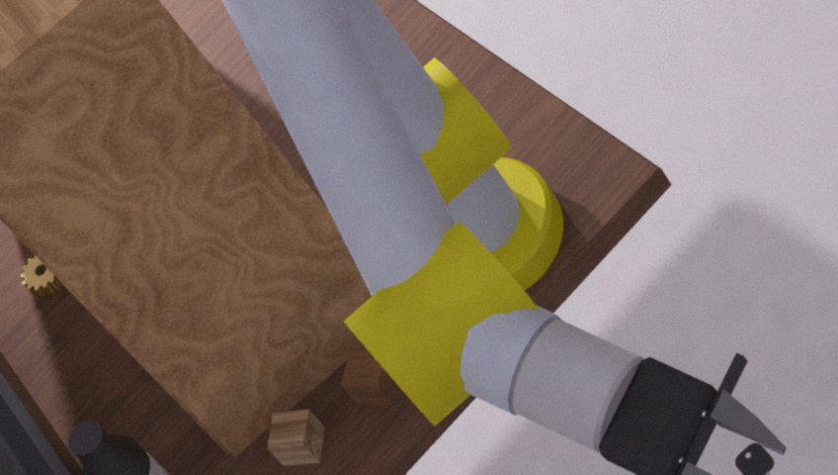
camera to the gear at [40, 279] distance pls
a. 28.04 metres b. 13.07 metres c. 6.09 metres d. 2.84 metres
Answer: d
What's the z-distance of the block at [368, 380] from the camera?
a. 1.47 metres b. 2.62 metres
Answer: b
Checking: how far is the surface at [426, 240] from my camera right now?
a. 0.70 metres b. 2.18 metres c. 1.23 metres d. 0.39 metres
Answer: b
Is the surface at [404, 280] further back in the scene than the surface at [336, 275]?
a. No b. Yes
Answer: a
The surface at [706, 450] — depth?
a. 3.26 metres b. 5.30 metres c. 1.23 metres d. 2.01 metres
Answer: a
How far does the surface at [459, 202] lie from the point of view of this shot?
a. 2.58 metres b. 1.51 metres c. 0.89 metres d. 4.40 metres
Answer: a
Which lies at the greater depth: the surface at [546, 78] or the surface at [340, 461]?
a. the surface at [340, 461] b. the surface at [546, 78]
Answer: b
